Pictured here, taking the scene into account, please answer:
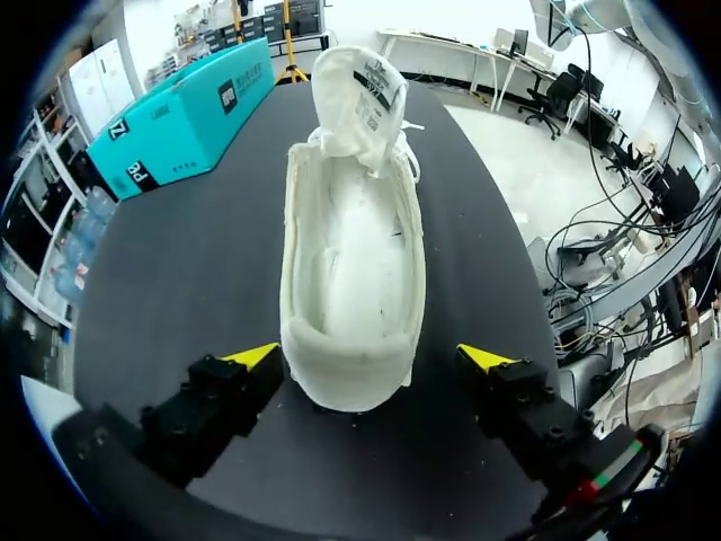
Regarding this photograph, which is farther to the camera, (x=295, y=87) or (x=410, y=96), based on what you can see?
(x=295, y=87)

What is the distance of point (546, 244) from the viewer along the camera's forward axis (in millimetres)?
731

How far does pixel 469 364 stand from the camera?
86 mm

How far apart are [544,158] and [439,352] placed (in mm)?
2483

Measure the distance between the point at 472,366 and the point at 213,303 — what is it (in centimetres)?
22.0

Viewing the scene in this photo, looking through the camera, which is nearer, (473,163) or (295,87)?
(473,163)

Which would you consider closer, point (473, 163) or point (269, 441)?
point (269, 441)

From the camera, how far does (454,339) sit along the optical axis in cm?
18.2

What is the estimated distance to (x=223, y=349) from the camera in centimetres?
17.3

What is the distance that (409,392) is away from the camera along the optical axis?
16.2 centimetres

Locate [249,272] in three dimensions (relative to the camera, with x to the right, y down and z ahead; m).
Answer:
(-0.112, 0.007, 0.210)

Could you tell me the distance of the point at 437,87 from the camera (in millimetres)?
2288

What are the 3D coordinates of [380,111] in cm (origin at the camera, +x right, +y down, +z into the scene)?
(0.8, -9.2, 12.1)

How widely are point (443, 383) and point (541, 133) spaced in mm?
3141

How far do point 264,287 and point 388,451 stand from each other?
17.5cm

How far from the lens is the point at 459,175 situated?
0.282 m

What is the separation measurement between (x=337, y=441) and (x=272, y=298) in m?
0.133

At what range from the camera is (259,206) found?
25.0 centimetres

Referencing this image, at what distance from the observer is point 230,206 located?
25.2cm

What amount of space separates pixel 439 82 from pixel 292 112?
3158mm

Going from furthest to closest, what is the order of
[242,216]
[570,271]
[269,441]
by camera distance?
1. [570,271]
2. [242,216]
3. [269,441]

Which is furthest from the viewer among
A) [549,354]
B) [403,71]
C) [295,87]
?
[403,71]

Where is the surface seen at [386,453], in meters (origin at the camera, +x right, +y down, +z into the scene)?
(0.016, 0.144, 0.138)
